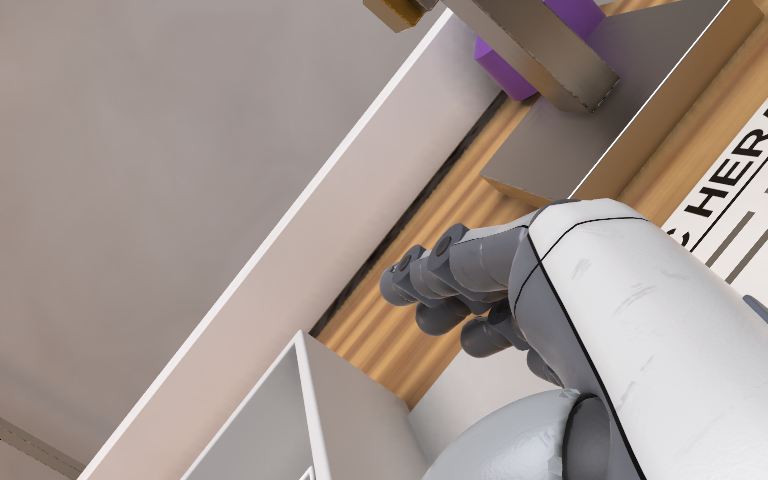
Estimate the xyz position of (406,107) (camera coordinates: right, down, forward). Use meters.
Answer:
(0.022, -0.132, 0.681)

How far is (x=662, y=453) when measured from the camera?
8.0cm

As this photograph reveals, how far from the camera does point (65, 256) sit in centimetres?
179.4

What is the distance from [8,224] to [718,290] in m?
1.937

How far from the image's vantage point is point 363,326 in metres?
0.621

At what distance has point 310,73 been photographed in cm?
181.1

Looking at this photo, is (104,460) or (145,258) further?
(145,258)

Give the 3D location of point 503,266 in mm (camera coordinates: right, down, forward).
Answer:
(27, 6, 155)

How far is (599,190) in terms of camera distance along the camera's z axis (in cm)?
40.0

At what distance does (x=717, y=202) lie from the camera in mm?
321

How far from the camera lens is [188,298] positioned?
1.876 m

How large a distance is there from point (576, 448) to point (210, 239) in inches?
72.03

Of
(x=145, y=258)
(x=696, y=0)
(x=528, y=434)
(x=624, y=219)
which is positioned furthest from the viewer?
(x=145, y=258)

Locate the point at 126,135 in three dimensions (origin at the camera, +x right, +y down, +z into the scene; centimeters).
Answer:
(-66.5, -27.0, 175.9)

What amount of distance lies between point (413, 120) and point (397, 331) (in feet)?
0.778

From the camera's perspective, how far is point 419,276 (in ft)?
0.642

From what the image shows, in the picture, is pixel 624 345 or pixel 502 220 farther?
pixel 502 220

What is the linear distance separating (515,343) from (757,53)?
0.269 metres

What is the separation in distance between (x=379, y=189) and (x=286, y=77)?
3.932ft

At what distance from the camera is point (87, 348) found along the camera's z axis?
1854 mm

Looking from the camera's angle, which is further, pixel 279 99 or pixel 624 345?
pixel 279 99

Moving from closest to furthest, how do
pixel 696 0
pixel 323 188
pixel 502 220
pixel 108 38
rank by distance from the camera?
1. pixel 696 0
2. pixel 502 220
3. pixel 323 188
4. pixel 108 38

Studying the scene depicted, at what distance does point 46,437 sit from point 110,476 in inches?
54.35
